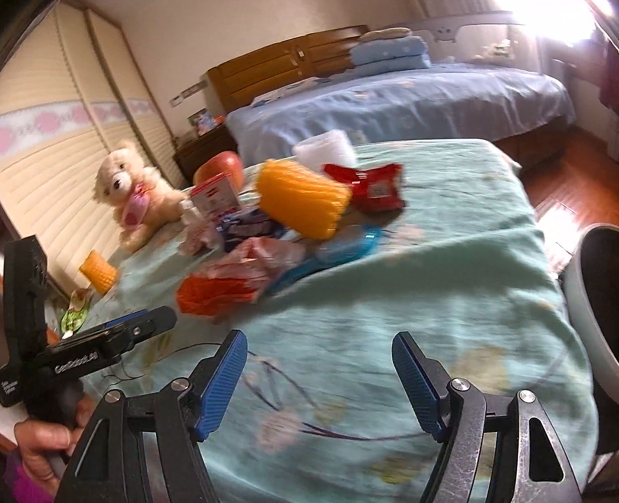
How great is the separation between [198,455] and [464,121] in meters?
0.841

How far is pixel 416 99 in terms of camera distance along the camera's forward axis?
532 mm

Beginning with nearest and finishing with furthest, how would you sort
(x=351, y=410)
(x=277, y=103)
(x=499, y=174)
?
(x=351, y=410), (x=499, y=174), (x=277, y=103)

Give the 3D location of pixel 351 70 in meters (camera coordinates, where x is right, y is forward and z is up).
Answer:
(0.399, 2.053, 1.839)

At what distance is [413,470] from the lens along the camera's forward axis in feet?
0.263

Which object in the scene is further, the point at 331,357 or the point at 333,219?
the point at 333,219

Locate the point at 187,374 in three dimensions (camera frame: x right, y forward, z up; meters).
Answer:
(-0.103, 0.175, -0.100)

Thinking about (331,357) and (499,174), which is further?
(499,174)

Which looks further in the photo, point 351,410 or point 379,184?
point 379,184

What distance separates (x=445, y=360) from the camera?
0.394ft

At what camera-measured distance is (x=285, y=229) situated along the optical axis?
25.4cm

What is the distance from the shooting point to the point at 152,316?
0.161 meters

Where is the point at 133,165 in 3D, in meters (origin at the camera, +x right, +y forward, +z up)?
(-0.349, 0.390, 0.176)

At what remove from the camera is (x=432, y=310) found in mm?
148

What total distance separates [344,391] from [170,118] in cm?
269.3

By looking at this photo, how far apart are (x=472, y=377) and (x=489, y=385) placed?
12 millimetres

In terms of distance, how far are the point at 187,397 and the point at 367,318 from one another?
4.89 inches

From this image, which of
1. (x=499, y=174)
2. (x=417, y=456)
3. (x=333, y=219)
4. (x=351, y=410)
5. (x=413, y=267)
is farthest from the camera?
(x=499, y=174)

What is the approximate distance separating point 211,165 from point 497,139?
892mm

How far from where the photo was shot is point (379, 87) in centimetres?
56.0

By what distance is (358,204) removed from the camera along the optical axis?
227 mm

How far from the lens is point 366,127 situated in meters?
0.524

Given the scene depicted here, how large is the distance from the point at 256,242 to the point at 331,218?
60mm
